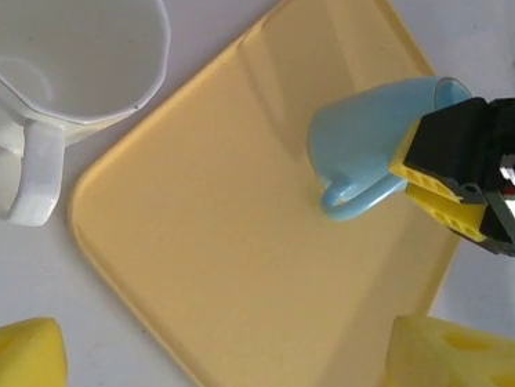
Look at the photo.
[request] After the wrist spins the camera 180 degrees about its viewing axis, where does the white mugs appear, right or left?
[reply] right
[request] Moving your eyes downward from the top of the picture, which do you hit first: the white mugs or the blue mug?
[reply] the white mugs
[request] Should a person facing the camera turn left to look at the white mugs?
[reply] no
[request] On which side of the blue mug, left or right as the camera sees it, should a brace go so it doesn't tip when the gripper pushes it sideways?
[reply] right
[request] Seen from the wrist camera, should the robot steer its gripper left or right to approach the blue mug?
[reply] right
